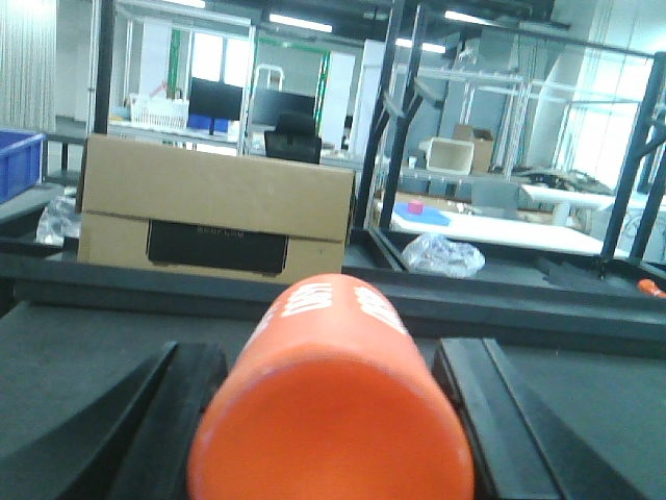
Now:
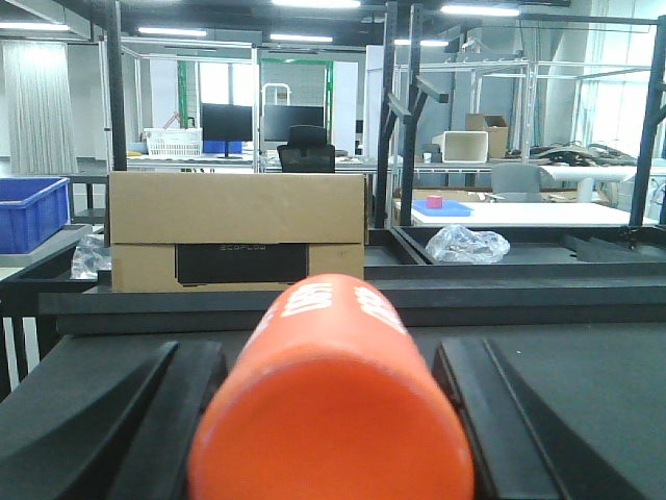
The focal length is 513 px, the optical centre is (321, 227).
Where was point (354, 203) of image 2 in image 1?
[340, 201]
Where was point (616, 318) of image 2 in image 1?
[583, 346]
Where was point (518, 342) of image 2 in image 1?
hidden
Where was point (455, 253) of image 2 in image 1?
[430, 262]
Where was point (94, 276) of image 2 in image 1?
[60, 242]
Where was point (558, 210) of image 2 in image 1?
[534, 231]
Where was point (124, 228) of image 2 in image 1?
[98, 195]
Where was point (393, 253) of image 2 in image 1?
[369, 255]
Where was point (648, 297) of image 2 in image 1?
[617, 330]
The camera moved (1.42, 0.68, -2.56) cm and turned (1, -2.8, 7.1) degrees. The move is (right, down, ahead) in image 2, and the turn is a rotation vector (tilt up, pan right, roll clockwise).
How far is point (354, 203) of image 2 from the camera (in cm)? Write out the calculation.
Same point in image 1: (340, 201)
Lens distortion: small
Corrected for the turn = (340, 201) rotated by (-1, 2.8, -7.1) degrees = (362, 206)
Parallax in x = 362 - 354 = 8 px, too small to triangulate
Depth ≈ 93.7 cm
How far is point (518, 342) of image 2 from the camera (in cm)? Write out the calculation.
Same point in image 1: hidden, so can't triangulate
Depth ≈ 91.0 cm
